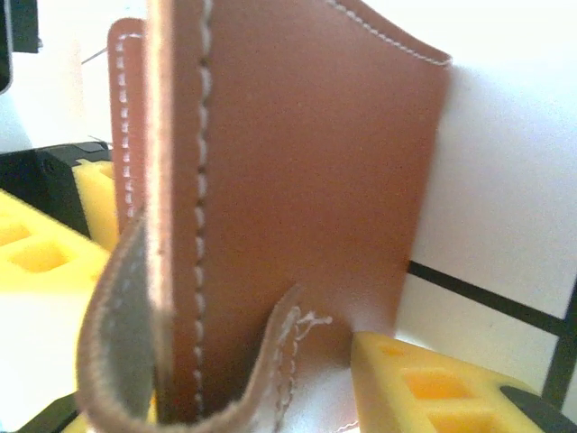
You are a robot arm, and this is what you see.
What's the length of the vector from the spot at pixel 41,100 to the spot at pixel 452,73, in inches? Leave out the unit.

24.7

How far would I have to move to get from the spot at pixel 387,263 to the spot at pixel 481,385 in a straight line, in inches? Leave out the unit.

1.4

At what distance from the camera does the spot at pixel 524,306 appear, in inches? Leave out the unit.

3.1

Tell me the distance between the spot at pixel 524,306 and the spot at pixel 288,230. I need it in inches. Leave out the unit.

2.3

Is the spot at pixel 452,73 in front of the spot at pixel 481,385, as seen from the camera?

No

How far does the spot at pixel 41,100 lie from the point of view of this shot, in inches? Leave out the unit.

21.0

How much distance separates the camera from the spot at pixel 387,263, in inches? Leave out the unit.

3.6

